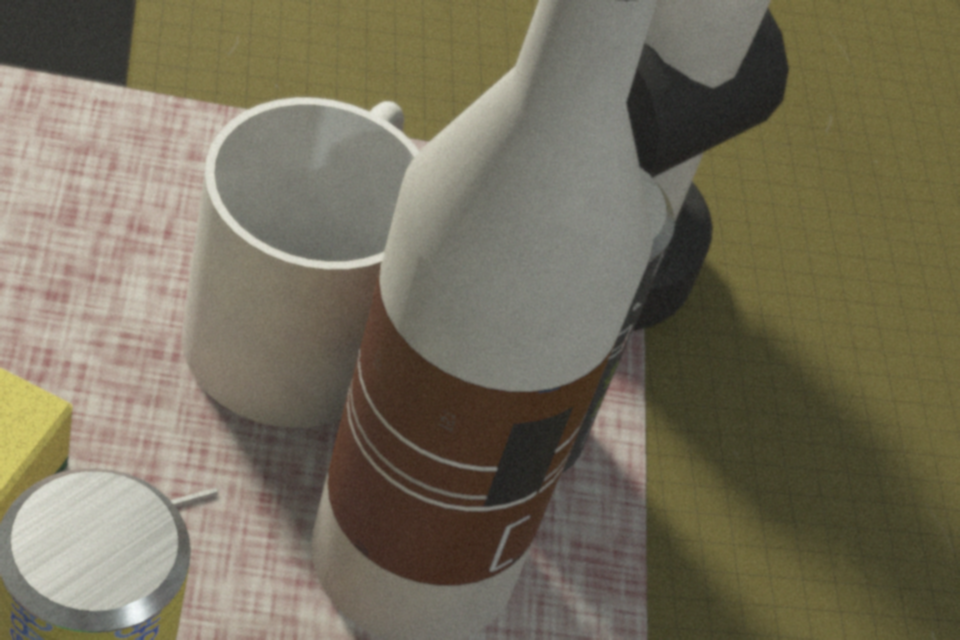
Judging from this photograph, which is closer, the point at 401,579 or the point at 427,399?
the point at 427,399

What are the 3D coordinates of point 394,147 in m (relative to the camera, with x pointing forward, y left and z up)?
(0.734, 0.031, 0.063)

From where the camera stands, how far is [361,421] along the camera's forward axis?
0.641m

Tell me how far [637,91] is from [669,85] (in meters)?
0.012

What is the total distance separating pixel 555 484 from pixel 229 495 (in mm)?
133

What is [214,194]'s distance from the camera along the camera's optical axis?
694 mm

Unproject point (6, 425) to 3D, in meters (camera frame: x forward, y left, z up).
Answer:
(0.684, 0.162, -0.036)

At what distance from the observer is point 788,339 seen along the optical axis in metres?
0.836

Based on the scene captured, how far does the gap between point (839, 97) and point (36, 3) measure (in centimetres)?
123.4

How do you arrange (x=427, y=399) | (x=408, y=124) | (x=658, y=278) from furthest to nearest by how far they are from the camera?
1. (x=408, y=124)
2. (x=658, y=278)
3. (x=427, y=399)

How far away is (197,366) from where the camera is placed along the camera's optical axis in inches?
29.65

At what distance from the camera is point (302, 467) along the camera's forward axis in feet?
2.439

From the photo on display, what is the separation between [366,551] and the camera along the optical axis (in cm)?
67.4

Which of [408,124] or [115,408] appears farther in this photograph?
[408,124]

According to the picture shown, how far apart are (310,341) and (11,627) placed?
0.192 meters

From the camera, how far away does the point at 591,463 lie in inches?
30.40

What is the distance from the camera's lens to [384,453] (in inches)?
25.02

